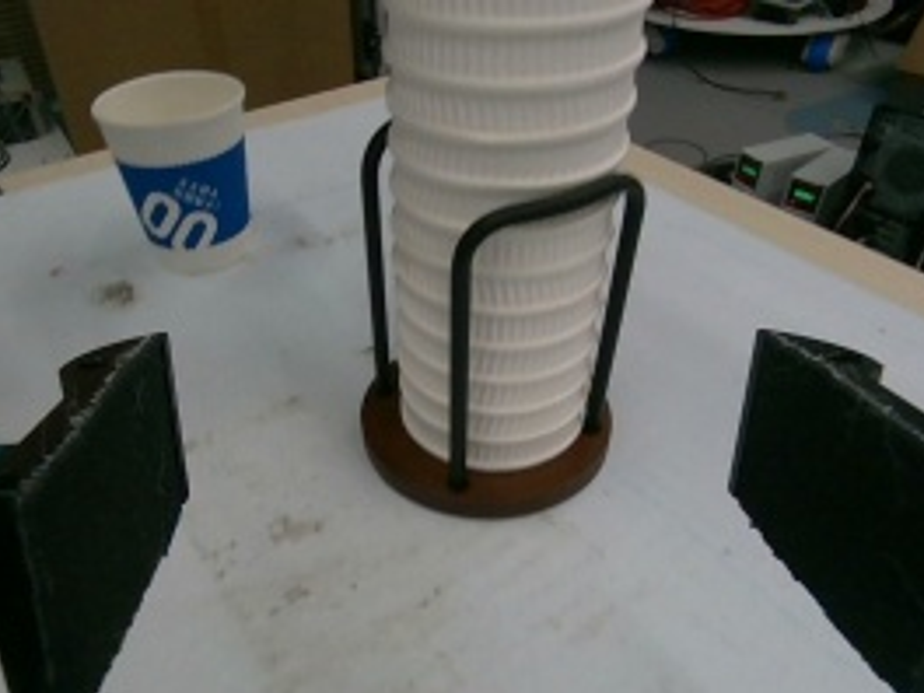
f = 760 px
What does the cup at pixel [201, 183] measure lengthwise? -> about 110 millimetres
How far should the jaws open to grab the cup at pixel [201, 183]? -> about 64 millimetres
